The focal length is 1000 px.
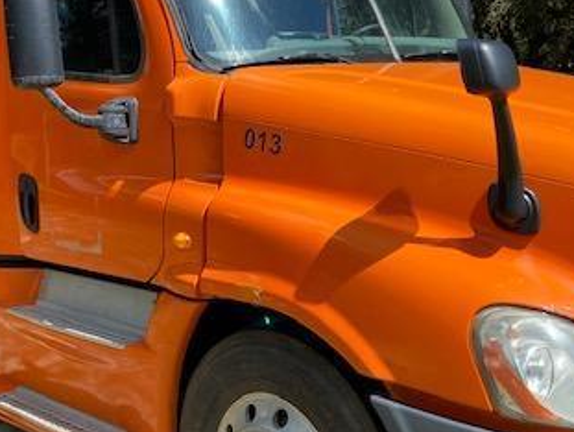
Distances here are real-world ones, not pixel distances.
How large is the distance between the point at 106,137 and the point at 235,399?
1.13 metres

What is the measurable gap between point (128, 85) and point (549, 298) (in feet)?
5.99

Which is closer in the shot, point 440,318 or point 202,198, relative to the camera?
point 440,318

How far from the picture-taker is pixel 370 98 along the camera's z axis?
3381mm

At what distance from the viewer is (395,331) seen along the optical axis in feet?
9.70

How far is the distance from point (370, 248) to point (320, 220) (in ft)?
0.74

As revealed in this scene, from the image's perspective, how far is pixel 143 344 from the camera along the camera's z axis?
3.83 meters

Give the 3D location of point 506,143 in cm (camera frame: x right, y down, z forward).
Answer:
(62, -21, 282)

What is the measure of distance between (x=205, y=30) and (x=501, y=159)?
4.37ft

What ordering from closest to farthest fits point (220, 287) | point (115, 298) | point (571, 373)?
1. point (571, 373)
2. point (220, 287)
3. point (115, 298)

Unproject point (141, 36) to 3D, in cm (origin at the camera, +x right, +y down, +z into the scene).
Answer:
(-55, -68, 374)

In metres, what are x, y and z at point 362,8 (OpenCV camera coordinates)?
(0.31, -0.86, 4.12)

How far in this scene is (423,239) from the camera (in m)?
3.06

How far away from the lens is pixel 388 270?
3.01m

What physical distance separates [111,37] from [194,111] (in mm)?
567

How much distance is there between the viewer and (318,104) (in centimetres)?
341

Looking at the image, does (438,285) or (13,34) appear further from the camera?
(13,34)

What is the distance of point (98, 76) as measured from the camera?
3970 millimetres

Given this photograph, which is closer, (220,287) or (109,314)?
(220,287)

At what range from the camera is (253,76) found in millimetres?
3591

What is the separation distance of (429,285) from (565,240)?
42 centimetres

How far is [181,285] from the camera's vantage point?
11.9 ft

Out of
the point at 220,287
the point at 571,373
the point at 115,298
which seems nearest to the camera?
the point at 571,373
